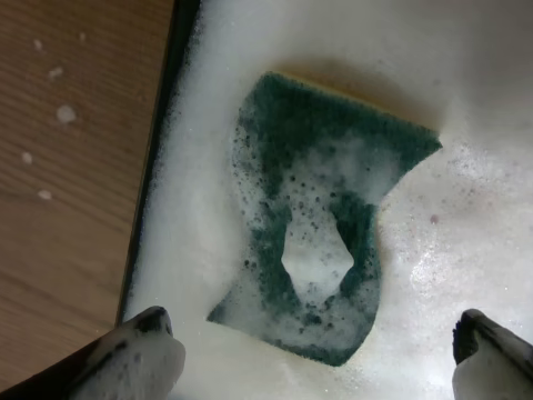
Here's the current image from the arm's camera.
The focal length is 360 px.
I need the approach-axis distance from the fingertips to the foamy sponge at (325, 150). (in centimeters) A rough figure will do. Roughly 5cm.
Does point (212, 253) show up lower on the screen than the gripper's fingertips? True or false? False.
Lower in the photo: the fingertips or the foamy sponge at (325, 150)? The fingertips.
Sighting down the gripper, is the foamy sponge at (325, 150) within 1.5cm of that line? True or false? False
